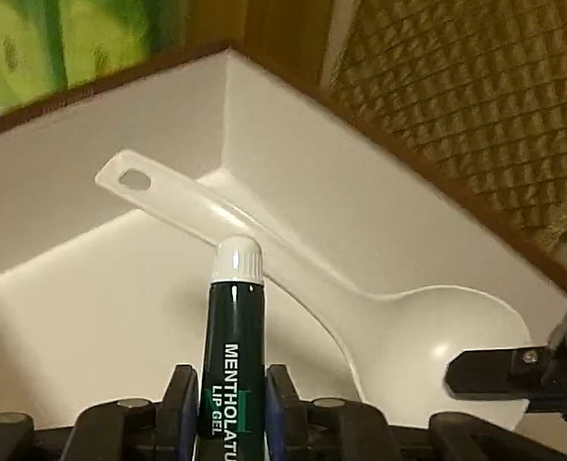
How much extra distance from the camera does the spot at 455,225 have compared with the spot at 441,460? 199 millimetres
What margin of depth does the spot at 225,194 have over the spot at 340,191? 75 millimetres
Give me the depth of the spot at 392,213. 319 millimetres
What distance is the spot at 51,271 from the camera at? 346 millimetres
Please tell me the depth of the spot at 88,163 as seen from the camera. 339 millimetres
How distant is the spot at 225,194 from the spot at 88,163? 114 millimetres
